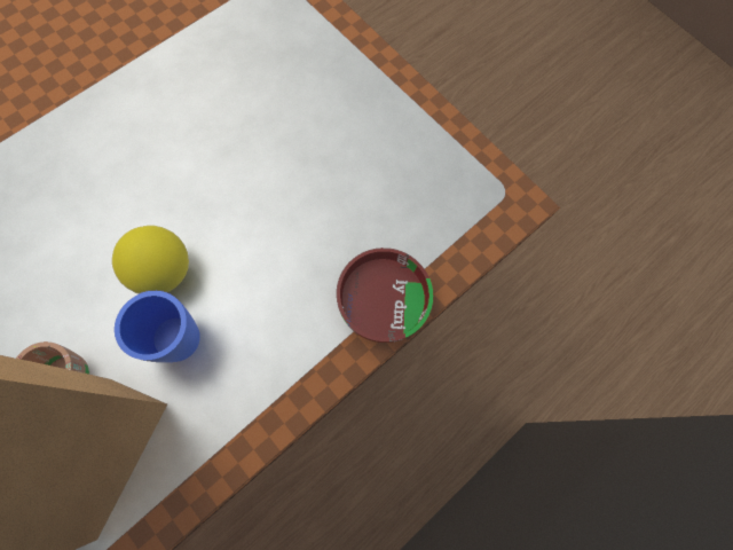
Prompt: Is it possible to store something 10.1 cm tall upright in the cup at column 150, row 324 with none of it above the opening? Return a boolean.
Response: False

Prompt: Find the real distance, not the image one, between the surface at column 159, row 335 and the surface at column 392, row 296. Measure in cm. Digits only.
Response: 22.9

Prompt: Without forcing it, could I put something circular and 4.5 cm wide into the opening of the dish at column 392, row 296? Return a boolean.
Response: True

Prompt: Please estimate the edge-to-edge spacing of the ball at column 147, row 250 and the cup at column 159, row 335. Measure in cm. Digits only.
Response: 1.0

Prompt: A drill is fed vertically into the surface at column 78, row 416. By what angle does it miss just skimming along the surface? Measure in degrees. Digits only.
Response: 0

